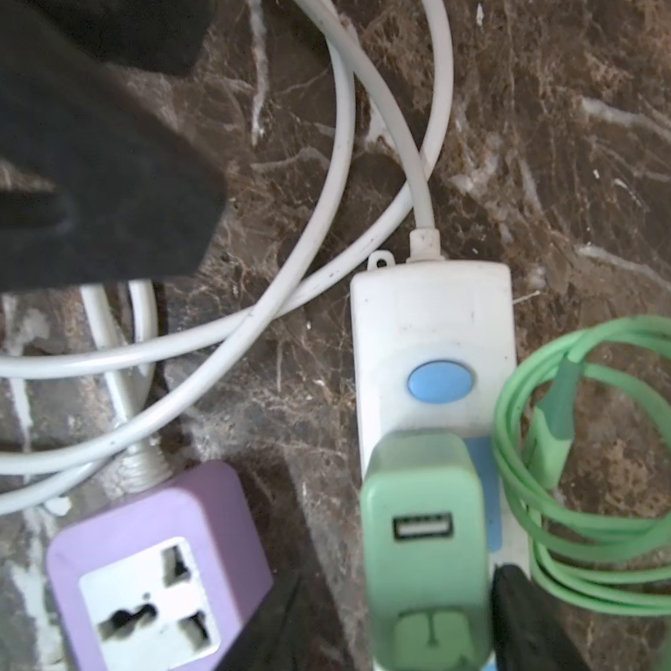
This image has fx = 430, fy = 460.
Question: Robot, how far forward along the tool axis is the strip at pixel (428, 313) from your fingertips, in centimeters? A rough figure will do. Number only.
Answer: 6

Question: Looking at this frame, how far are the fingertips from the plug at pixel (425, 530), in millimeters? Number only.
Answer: 17

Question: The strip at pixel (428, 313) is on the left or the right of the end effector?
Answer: right

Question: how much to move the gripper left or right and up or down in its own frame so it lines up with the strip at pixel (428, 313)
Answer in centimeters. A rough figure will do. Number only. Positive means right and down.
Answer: [1, -4]

